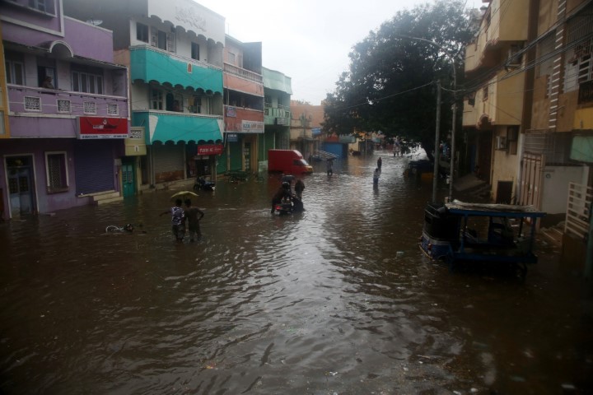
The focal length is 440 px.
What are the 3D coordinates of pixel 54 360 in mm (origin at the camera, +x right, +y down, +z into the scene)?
(-3546, 2398, 6398)

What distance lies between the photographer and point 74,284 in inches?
384

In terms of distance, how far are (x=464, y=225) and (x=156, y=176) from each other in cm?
2034

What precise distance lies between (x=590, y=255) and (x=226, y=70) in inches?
1070

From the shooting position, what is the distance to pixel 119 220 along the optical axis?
17.0 meters

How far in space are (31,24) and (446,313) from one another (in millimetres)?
16748

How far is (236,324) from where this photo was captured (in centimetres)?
776

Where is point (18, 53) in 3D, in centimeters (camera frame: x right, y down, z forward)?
(-1040, -541, 1631)

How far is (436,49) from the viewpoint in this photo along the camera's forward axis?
34.5 m

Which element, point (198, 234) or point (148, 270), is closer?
point (148, 270)

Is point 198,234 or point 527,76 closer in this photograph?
point 198,234

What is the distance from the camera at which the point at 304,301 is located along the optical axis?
893 centimetres

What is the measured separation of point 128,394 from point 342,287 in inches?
208

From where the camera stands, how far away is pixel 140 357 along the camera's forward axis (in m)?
6.55

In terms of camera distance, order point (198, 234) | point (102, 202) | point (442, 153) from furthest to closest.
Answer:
point (442, 153) > point (102, 202) > point (198, 234)

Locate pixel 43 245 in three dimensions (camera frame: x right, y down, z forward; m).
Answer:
(-7.59, 1.44, 13.08)

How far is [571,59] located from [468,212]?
6.29 metres

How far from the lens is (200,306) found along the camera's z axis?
859 cm

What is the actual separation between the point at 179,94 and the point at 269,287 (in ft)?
70.2

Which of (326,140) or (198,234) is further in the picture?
(326,140)

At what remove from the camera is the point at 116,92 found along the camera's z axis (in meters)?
21.2

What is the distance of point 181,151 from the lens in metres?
29.1

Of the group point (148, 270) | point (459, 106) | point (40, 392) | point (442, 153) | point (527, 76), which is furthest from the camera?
point (442, 153)
